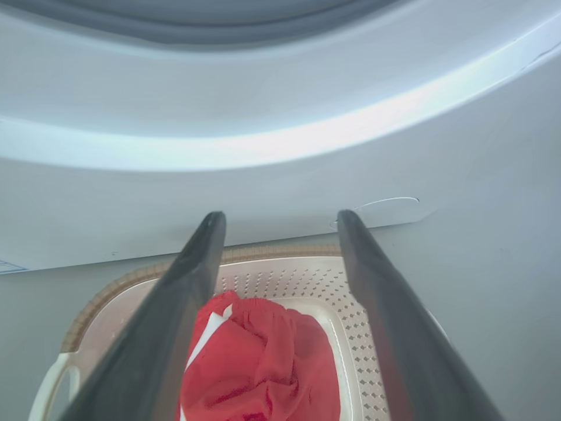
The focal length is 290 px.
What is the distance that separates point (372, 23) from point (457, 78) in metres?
0.081

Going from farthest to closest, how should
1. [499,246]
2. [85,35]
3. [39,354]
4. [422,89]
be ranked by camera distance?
[499,246] → [39,354] → [422,89] → [85,35]

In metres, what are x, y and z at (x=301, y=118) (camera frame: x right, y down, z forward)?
(0.015, -0.067, 0.212)

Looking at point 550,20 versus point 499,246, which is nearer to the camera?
point 550,20

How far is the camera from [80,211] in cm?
25.9

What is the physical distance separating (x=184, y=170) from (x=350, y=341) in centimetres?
31.0

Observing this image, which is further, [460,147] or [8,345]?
[8,345]

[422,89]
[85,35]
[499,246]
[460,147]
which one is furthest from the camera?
[499,246]

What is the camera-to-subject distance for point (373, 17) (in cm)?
14.7

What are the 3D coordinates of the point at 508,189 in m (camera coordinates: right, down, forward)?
(0.432, -0.039, 0.531)

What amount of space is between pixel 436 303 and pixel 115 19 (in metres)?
0.487

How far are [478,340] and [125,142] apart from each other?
506 mm

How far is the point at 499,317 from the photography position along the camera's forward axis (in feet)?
1.412

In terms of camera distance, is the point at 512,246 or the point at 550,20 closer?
the point at 550,20

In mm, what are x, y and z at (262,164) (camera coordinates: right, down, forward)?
(-15, -36, 226)

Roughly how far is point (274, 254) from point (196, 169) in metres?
0.117

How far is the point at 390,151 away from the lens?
23.3 centimetres

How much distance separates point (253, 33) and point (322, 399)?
28.0cm

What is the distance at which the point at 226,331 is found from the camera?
25.8cm

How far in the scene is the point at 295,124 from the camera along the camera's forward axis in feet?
0.709

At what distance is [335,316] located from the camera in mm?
397

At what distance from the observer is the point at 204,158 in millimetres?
218

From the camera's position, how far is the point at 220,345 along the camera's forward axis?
0.252 m
